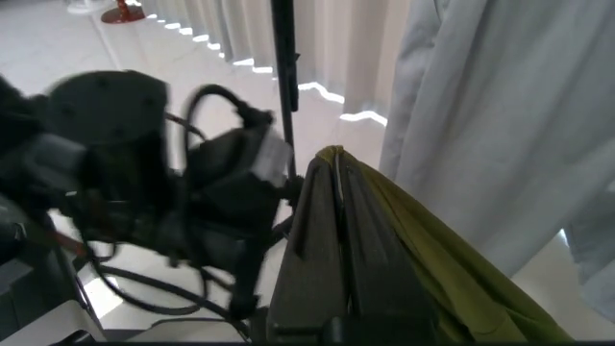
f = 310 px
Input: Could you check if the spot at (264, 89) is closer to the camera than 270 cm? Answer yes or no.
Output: yes
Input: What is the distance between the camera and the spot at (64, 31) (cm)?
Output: It's about 251.4 cm away.
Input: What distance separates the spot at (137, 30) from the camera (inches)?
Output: 97.5 in, roughly.
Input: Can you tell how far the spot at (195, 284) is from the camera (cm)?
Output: 93.1 cm or so.
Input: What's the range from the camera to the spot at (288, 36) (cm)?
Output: It's roughly 67.5 cm from the lens.
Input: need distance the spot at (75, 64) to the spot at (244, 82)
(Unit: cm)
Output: Straight line: 122.0 cm.
